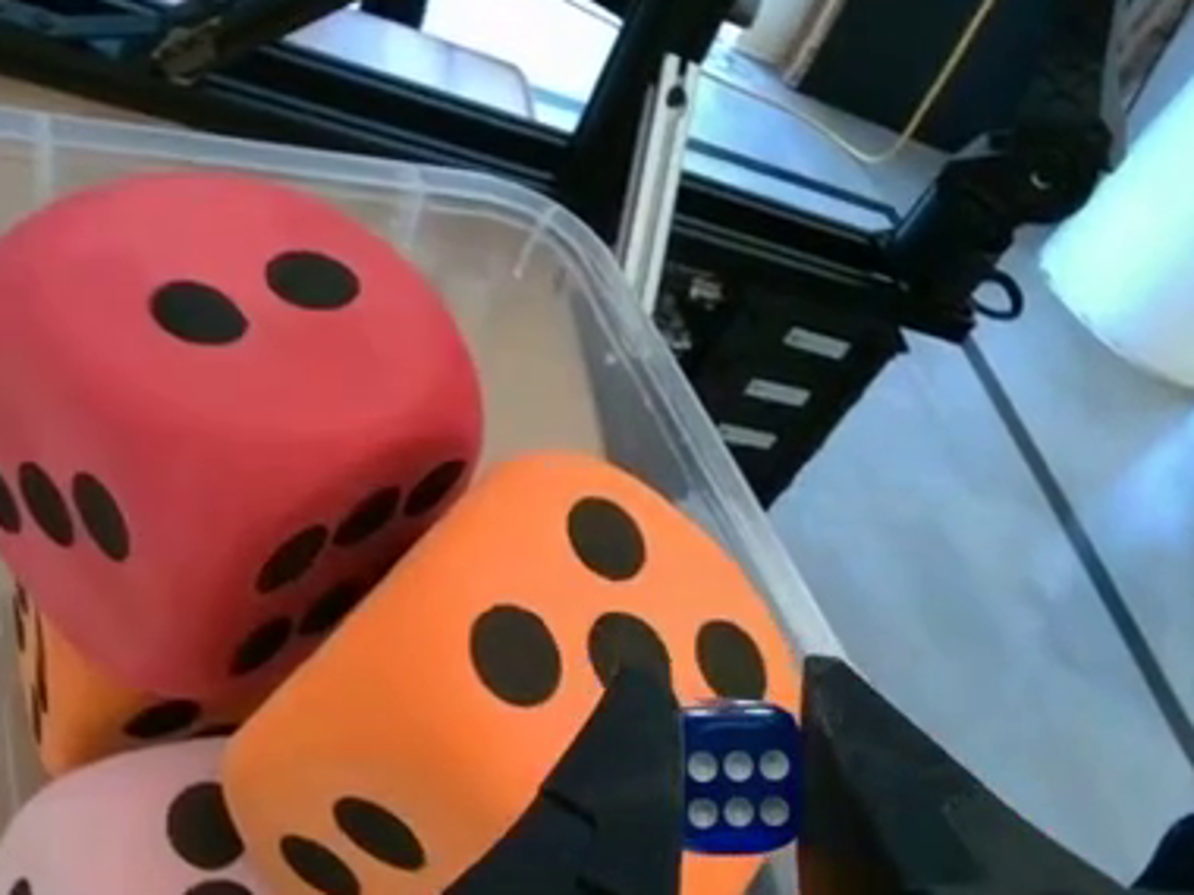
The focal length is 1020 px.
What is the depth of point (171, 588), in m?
0.181
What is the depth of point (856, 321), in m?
0.636
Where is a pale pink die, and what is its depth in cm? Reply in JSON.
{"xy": [105, 871], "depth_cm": 19.2}
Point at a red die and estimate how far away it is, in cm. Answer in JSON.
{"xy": [202, 431], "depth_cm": 17.1}
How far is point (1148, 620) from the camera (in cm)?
205.3
